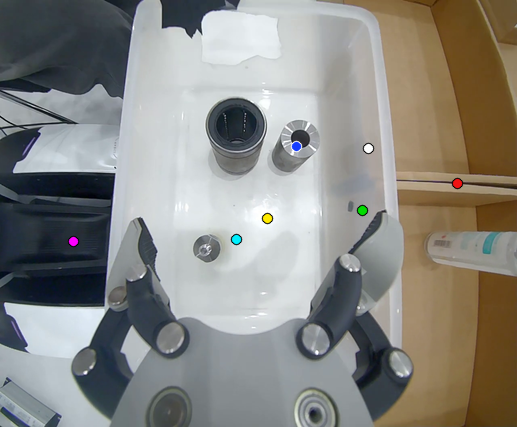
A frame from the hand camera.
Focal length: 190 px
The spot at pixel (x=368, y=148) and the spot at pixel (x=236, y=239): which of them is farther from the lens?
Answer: The spot at pixel (x=236, y=239)
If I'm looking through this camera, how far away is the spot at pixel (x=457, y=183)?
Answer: 173 millimetres
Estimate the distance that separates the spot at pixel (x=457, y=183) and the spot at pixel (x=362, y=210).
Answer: 108 millimetres
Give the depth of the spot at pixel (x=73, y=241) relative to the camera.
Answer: 479 millimetres
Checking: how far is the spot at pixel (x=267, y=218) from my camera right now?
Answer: 225 millimetres
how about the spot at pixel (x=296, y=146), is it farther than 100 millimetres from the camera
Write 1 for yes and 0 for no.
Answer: 1
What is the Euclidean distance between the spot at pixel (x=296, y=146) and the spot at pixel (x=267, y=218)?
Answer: 86 millimetres
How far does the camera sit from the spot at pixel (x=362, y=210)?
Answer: 161 millimetres
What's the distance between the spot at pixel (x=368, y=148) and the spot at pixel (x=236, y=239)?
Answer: 158 millimetres
